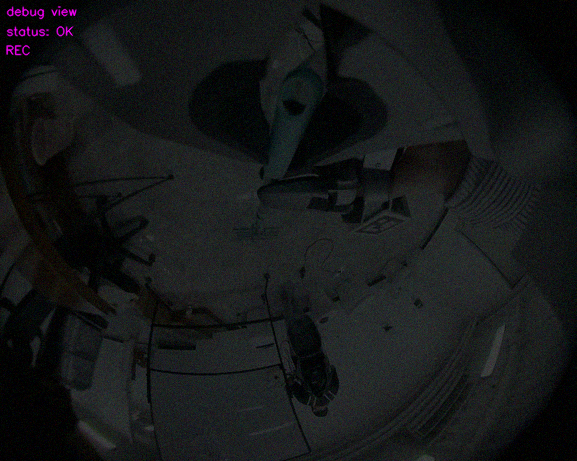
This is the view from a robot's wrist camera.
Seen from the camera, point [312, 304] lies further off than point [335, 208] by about 1.8 m.
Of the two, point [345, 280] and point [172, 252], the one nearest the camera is point [172, 252].
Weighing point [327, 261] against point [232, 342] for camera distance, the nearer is point [327, 261].
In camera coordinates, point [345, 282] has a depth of 2.1 m.
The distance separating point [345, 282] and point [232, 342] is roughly 2.2 m.
